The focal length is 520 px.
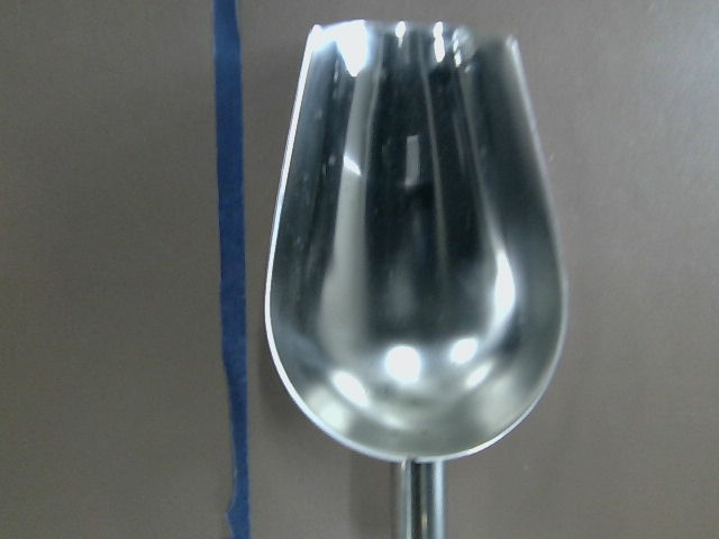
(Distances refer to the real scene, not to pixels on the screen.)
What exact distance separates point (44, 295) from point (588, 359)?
0.713 ft

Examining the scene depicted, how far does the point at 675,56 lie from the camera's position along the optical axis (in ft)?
0.679

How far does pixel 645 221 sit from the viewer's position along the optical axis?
0.215 m

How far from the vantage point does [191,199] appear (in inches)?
7.63

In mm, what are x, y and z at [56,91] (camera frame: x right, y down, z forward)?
(-108, -63, 184)

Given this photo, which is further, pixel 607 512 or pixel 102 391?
pixel 607 512

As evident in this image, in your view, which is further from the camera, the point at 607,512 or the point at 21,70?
the point at 607,512

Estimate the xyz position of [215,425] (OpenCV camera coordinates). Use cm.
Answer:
(-5.8, 6.2, 20.6)

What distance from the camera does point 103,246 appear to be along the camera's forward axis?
0.193 metres

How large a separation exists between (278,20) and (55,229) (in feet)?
0.366

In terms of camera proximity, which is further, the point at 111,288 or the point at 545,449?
the point at 545,449

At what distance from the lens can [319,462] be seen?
8.35 inches

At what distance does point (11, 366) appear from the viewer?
7.66 inches

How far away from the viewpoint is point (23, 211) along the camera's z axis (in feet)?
0.617

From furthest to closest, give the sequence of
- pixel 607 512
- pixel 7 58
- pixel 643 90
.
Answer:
pixel 607 512
pixel 643 90
pixel 7 58

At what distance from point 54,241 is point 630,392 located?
240 millimetres

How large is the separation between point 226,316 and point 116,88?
0.092 meters

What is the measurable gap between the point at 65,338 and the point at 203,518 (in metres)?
0.090

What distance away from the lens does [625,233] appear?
0.704 feet

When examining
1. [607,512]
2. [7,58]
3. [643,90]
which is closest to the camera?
[7,58]

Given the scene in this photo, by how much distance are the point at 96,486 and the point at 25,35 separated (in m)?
0.170

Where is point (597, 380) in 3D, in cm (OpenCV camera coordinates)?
(10.1, 4.8, 22.1)

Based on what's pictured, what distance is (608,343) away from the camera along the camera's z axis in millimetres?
220
